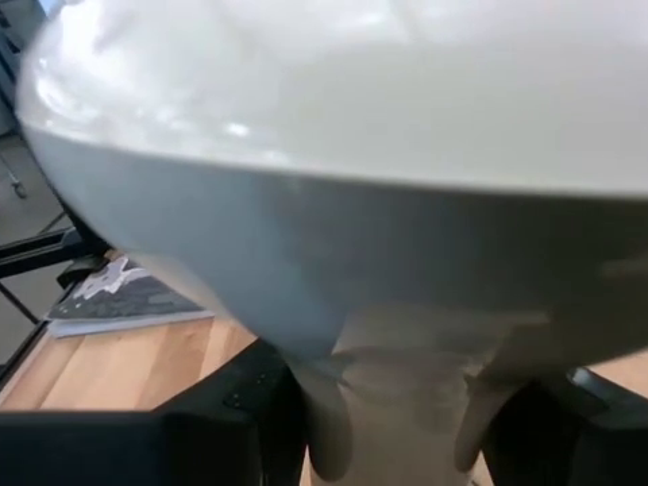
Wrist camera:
### How far would I have to move to get from the surface at 409,388 to the surface at 70,378 in a straight line? Use cm. Tell me briefly.
Around 38.3 centimeters, point to point.

### Looking at this photo, what's the depth of the surface at 465,100? Use cm. Tell me briefly.
About 5.1 centimeters from the camera.

### What's the distance from my viewpoint to the surface at 409,388? Use cm. Tell me briefly.
It's roughly 6.5 centimeters from the lens.

### Depth estimate for the surface at 188,29, please. Use cm. Tell me briefly.
About 5.9 centimeters.

### Who's closer to the camera, the surface at 222,293 or the surface at 70,378? Tell me briefly.
The nearer one is the surface at 222,293.

### How far back from the lens is the surface at 384,104? Use cm. Tell me briefly.
It's about 5.2 centimeters away.

